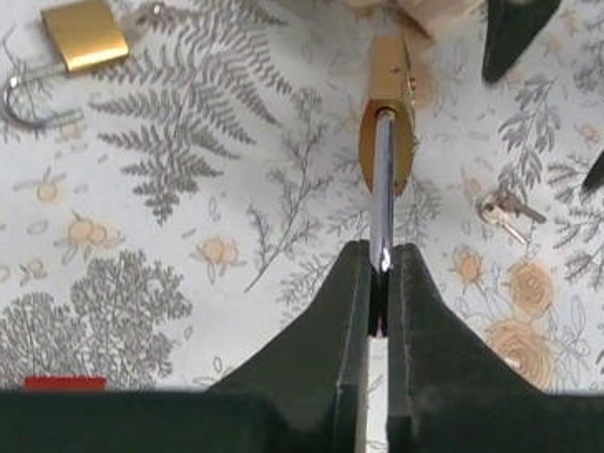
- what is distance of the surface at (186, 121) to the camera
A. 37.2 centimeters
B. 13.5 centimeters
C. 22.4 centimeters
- A
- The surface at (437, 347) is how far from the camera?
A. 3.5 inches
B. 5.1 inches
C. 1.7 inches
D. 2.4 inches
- A
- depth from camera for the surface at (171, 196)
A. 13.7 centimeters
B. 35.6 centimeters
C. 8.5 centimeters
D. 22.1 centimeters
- B
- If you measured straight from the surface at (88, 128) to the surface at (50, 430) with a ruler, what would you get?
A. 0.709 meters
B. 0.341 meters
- B
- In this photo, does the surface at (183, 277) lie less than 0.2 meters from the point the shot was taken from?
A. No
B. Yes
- A
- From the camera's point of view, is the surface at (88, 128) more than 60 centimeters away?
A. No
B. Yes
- A
